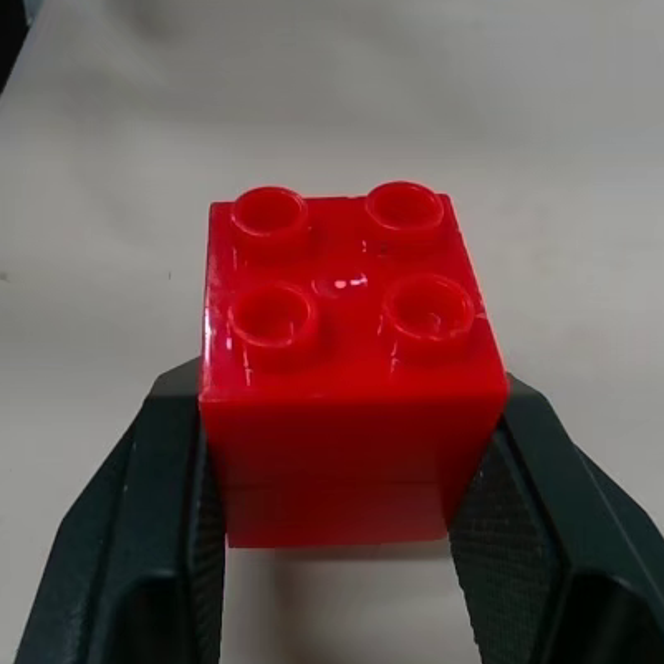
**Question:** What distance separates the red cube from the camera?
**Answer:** 6.8 centimetres

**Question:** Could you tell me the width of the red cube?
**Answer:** 3.2 centimetres

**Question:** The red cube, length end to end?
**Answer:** 4.6 centimetres

